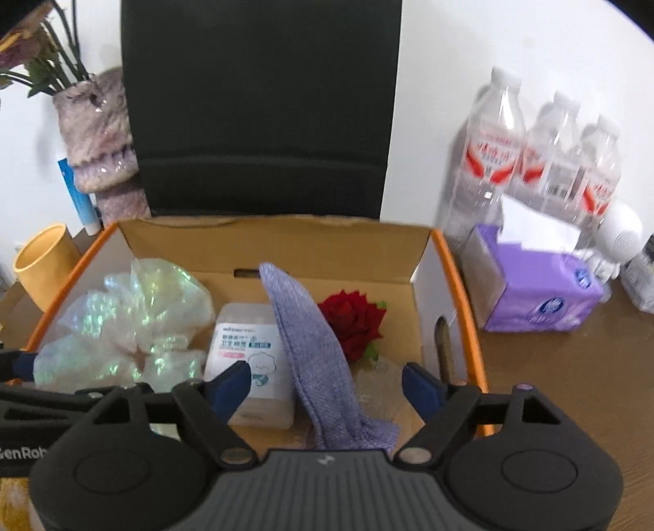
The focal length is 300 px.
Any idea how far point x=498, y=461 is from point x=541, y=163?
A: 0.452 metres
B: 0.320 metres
B
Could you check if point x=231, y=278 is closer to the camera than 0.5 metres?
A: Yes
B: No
A
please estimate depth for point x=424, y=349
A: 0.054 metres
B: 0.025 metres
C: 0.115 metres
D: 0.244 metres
D
